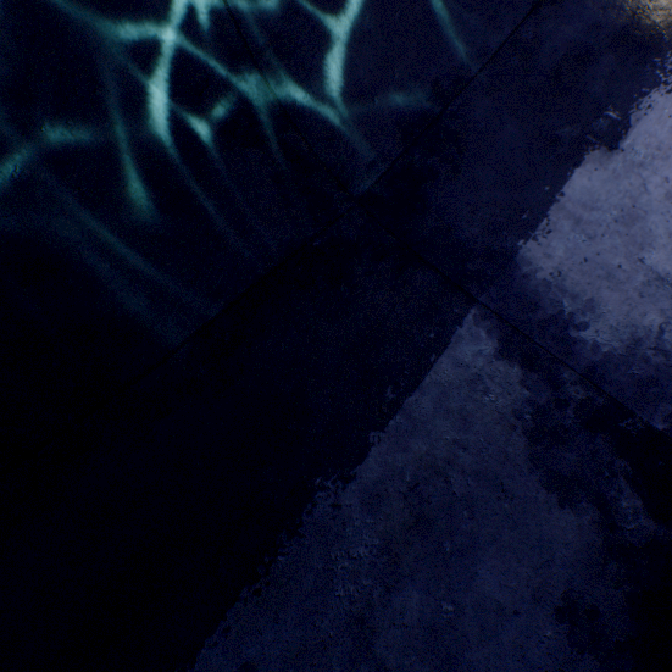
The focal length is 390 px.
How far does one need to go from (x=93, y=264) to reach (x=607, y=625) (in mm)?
2685

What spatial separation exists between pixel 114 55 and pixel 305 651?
2593 mm

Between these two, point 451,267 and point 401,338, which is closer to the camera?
point 401,338

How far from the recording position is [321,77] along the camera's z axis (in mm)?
2385

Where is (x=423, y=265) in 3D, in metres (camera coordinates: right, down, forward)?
(0.53, -0.43, 2.38)

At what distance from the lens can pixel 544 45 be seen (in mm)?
2785

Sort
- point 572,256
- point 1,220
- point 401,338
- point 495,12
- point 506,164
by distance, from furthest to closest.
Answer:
point 495,12
point 506,164
point 572,256
point 401,338
point 1,220

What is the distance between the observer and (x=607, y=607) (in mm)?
1680

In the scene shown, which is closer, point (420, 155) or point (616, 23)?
point (420, 155)

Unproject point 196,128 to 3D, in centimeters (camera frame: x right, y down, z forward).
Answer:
(-72, -108, 201)

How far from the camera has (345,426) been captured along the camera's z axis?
1.84 metres

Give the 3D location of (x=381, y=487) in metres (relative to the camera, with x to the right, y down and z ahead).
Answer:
(0.20, 0.67, 1.75)

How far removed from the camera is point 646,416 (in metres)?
2.16

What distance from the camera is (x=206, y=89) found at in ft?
6.71

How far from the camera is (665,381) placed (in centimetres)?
222

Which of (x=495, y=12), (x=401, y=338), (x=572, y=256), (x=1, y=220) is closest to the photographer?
(x=1, y=220)

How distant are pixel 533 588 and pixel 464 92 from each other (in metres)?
2.93

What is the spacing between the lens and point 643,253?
2443mm

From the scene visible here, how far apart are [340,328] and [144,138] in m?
1.33

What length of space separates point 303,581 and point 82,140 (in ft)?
6.80

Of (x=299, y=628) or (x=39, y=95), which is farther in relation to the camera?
(x=39, y=95)

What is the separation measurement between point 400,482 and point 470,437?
44 cm

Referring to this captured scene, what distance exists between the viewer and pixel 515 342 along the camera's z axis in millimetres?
2252
